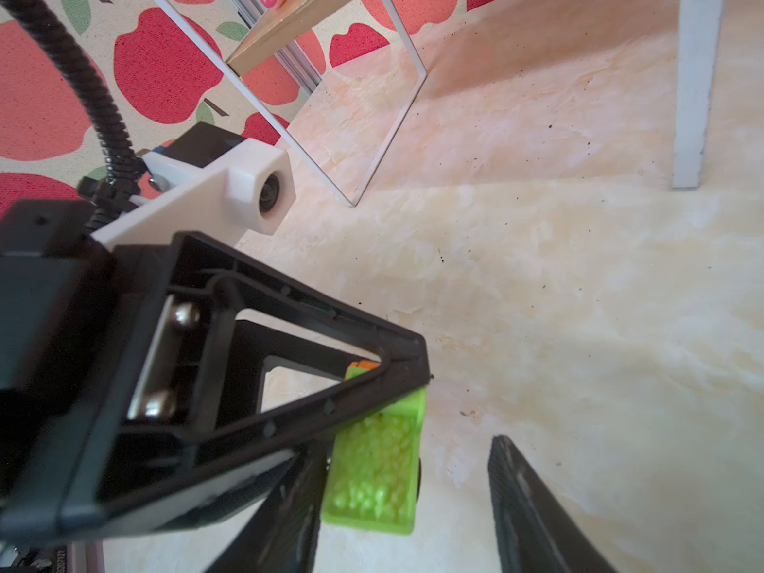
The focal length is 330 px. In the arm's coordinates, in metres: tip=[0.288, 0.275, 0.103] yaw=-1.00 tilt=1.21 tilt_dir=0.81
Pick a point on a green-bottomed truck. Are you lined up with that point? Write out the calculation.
Green-bottomed truck: at (373, 474)
Spot straight below the gripper: (507, 496)
Offset right in the picture ≈ -0.009 m
Offset up in the picture ≈ -0.004 m
Picture right, in the arm's axes = (cos(yaw), sin(yaw)) = (cos(-1.00), sin(-1.00)) = (0.540, -0.841)
Picture up, in the arm's axes = (-sin(yaw), cos(yaw)) = (0.841, 0.540)
Move = offset right × picture right + offset up × picture up = -0.009 × (0.540, -0.841) + (-0.004) × (0.841, 0.540) = (-0.008, 0.005) m
Goal = tip + move = (0.288, 0.275) + (-0.008, 0.005) = (0.280, 0.280) m
Distance to move = √((-0.008)² + 0.005²) = 0.009 m
Lined up (within 0.02 m)? 0.009 < 0.02, so yes
